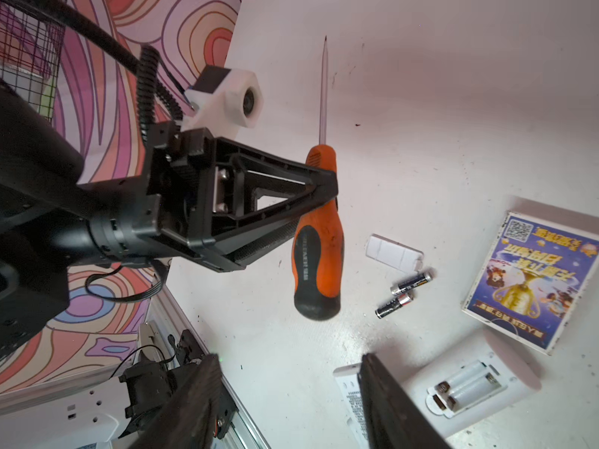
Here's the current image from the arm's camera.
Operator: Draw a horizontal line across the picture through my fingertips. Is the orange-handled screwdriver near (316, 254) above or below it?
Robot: Above.
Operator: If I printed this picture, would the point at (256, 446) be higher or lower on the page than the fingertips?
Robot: Lower.
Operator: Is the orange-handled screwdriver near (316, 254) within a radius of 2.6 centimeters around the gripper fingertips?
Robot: No.
